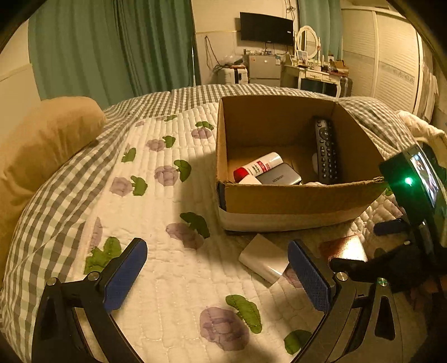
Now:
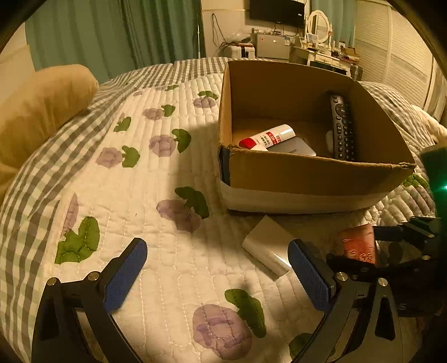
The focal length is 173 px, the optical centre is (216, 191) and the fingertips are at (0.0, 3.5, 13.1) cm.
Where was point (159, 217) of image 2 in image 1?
[169, 237]
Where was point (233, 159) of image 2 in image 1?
[227, 191]
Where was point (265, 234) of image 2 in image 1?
[258, 249]
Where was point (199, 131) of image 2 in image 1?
[198, 161]
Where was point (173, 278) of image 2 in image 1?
[183, 286]
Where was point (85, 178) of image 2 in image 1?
[104, 205]
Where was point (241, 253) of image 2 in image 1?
[238, 266]
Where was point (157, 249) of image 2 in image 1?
[169, 263]
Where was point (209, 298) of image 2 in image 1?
[212, 302]
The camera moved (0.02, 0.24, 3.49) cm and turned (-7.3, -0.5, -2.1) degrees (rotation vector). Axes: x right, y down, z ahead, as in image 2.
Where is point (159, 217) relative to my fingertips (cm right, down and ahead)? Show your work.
Match in image 1: (169, 237)
Lens distortion: too large to triangulate
Estimated depth ≈ 15.3 cm
Right of the camera ≈ -5.3 cm
Down from the camera ≈ 2.4 cm
Offset = (right, down, depth) − fingertips = (-5.3, 2.4, 15.3) − (0.0, 3.5, 13.1) = (-5.3, -1.1, 2.2) cm
Between the fingers? no
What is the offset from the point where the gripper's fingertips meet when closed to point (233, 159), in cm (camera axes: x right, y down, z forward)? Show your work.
Match in image 1: (227, 191)
Lens distortion: small
Corrected for the turn = (227, 191) rotated by (7.3, 0.5, 2.1) degrees = (229, 169)
Shift in y = 169 − 159 = 10 px
Pixels from centre = 169 − 191 = -22 px
Depth = (focal length × move down − pixels from centre × move ahead) ÷ shift = (173 × 0.24 − (-22) × 3.49) ÷ 10 = (41.52 − (-76.78)) ÷ 10 = 118.3 ÷ 10 = 11.8 cm
Right of the camera = (x − centre x) × depth ÷ focal length = (233 − 216) × 11.8 ÷ 173 = 1.2 cm
Down from the camera = (y − centre y) × depth ÷ focal length = (159 − 191) × 11.8 ÷ 173 = -2.2 cm
Offset = (right, down, depth) − fingertips = (1.2, -2.2, 11.8) − (0.0, 3.5, 13.1) = (1.2, -5.7, -1.3) cm
Between the fingers? no
